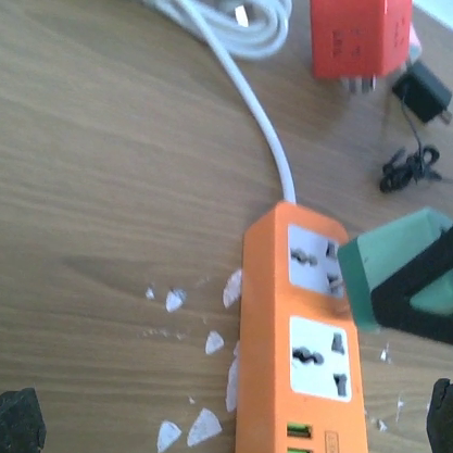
A list sorted from nearest to farthest from the camera puts the orange power strip near [302, 449] before the plug near [360, 35]. Is that order correct or wrong?
(1) correct
(2) wrong
Answer:
1
For which would a laser rangefinder at the camera measure a shorter light flight time: the orange power strip near [302, 449] or the plug near [360, 35]?
(1) the plug
(2) the orange power strip
Answer:
2
